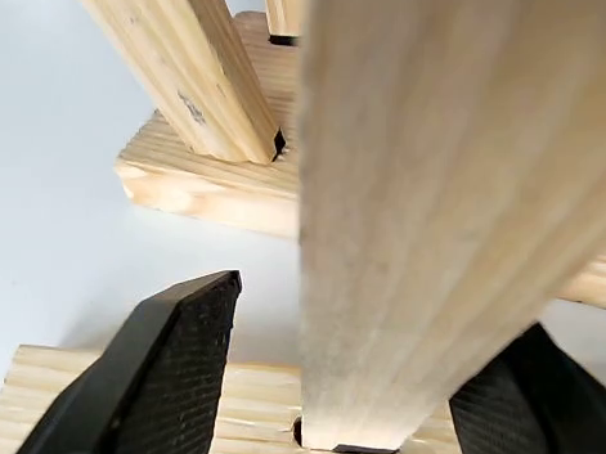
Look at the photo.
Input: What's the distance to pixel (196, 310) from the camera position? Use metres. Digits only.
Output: 0.07
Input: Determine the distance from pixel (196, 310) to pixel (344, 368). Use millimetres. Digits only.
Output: 30
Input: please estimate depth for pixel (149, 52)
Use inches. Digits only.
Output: 5
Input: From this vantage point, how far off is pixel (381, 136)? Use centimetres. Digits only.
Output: 4
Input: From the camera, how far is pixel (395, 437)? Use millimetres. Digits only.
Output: 95
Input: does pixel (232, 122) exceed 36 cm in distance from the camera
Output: Nope.
